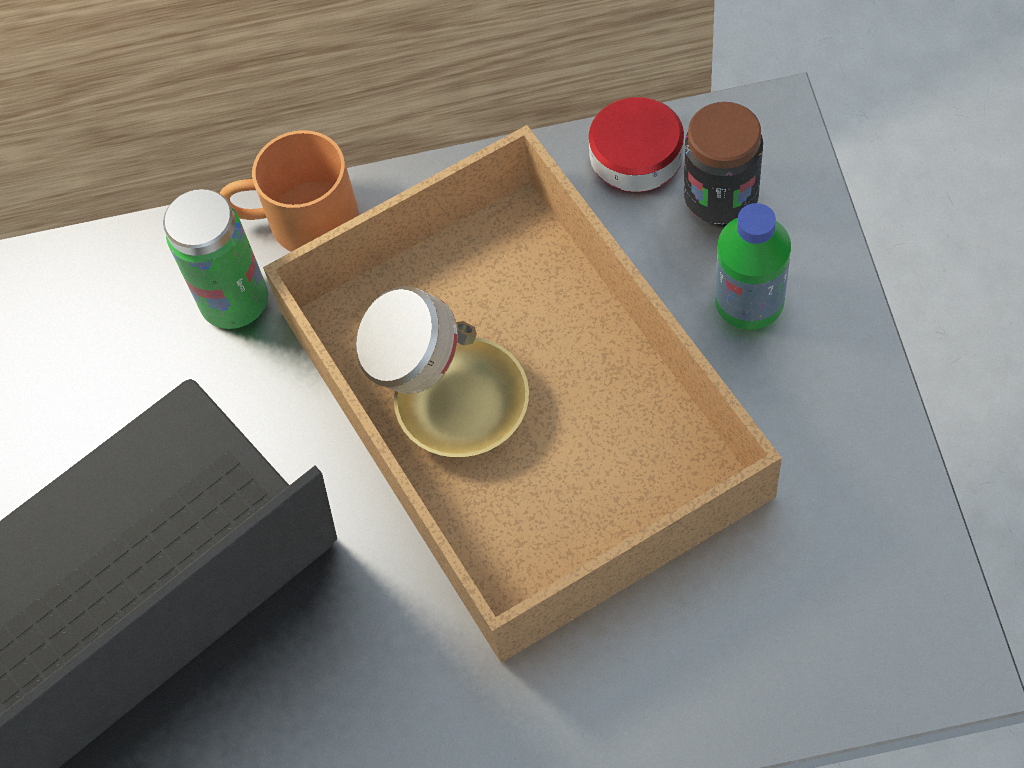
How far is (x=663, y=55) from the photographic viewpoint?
206.0cm

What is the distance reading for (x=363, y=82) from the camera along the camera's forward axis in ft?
6.546

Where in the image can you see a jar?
(215,258)

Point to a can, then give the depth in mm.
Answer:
[636, 144], 1488 mm

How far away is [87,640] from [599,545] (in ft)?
1.360

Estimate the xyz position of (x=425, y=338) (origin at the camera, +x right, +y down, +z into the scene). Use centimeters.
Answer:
(-7.0, -3.7, 135.2)

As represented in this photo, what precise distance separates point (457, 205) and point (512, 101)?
2.072 feet

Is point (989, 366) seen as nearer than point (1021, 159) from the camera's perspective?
Yes

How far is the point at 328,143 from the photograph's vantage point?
4.817 feet

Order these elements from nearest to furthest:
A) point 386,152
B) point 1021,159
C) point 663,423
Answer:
1. point 663,423
2. point 386,152
3. point 1021,159

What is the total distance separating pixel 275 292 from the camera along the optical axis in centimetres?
142.6

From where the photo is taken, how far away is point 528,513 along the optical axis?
1.366 metres

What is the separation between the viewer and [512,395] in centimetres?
140.6

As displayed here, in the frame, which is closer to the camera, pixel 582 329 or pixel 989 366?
pixel 582 329

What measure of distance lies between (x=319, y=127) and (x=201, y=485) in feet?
2.533

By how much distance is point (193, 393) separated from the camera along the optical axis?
1.433 metres

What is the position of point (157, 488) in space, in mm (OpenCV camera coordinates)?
(-294, 87, 1393)

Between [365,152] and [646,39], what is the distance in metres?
0.378

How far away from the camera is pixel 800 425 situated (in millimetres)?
1386
